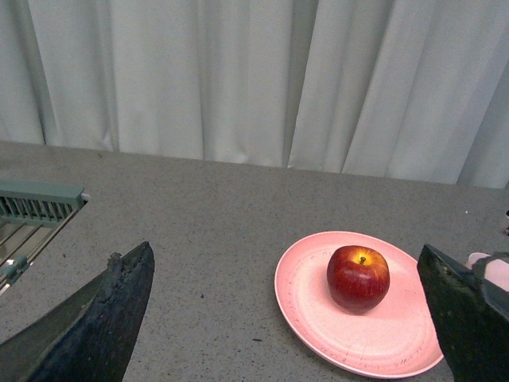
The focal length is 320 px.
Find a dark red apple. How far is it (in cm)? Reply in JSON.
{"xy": [359, 278], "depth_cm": 37.8}
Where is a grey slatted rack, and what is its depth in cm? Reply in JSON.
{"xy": [31, 210], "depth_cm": 61.6}
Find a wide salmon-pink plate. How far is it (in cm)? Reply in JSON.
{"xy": [301, 298], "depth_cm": 42.5}
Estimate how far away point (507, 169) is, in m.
0.706
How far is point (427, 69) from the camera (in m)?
0.607
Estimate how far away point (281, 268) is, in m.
0.446
